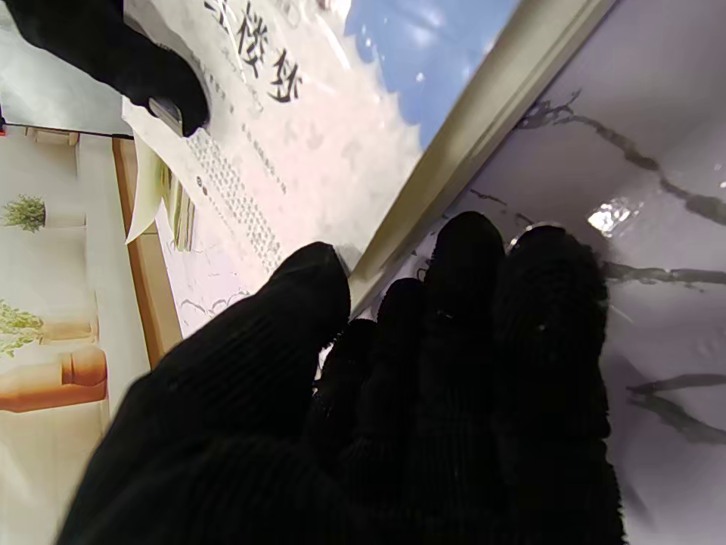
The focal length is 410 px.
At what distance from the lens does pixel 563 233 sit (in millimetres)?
78

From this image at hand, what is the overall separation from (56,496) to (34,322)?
283 mm

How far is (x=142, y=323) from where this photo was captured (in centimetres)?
71.2

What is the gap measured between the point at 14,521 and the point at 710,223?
0.674 metres

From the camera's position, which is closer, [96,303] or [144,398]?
[144,398]

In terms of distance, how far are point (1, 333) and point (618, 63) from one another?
0.806 meters

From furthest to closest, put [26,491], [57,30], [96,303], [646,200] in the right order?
[96,303] → [26,491] → [57,30] → [646,200]

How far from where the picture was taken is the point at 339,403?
10.9 cm

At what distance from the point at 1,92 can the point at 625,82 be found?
2235 mm

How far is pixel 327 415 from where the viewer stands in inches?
4.19

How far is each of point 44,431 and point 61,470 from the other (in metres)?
0.060

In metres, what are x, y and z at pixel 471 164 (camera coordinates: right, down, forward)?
(0.030, -0.030, 0.115)

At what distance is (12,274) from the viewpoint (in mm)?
699

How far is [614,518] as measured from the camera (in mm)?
66

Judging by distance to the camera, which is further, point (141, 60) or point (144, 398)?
point (141, 60)

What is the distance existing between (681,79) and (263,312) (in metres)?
0.090

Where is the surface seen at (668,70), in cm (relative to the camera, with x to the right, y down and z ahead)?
(5.9, -3.9, 7.8)

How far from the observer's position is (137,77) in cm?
16.0

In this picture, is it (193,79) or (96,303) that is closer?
(193,79)

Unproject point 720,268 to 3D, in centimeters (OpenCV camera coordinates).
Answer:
(6.7, -0.1, 7.4)

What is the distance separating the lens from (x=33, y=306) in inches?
26.52

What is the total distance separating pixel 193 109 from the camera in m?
0.166

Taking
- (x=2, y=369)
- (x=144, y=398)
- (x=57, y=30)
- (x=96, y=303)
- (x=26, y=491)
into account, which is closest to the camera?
(x=144, y=398)
